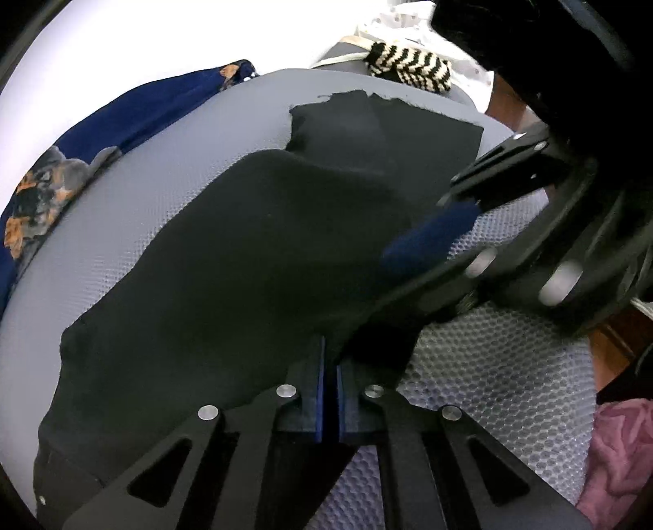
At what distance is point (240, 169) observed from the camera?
0.184 m

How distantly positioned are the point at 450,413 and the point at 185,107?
0.556m

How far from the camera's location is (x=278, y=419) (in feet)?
0.219

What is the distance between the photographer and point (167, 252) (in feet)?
0.517

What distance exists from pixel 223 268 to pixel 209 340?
45 mm

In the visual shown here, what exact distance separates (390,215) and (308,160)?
0.284 feet

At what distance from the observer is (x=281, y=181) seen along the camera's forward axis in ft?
0.576

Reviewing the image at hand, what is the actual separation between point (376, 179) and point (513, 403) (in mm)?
183

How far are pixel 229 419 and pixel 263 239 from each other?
0.113 meters

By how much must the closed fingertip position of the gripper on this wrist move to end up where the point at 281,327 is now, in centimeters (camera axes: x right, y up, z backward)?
(-2.4, 0.7, -0.3)

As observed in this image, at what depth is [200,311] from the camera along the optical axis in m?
0.140

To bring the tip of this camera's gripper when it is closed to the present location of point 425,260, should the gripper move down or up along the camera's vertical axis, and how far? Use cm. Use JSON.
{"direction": "up", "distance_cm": 4.3}

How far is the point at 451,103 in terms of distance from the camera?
1.116 ft

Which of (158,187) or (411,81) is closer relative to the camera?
(158,187)

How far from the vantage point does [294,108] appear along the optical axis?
0.313 metres

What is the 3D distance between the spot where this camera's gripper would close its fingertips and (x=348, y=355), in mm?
30

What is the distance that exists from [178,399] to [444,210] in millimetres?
182

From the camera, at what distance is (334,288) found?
140mm

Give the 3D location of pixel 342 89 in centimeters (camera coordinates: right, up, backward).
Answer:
(3.2, 35.0, -37.6)

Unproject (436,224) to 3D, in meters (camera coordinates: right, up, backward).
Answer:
(0.056, 0.026, -0.117)

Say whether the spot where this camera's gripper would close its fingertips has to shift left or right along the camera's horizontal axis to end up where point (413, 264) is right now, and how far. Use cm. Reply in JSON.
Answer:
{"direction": "right", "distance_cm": 4.7}

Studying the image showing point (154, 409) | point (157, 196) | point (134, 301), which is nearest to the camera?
point (154, 409)

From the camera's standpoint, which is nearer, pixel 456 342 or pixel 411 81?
pixel 456 342

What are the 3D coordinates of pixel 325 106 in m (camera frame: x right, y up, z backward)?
(-0.001, 0.248, -0.307)

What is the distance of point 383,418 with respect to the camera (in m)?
0.066

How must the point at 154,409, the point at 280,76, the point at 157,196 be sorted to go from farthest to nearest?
1. the point at 280,76
2. the point at 157,196
3. the point at 154,409
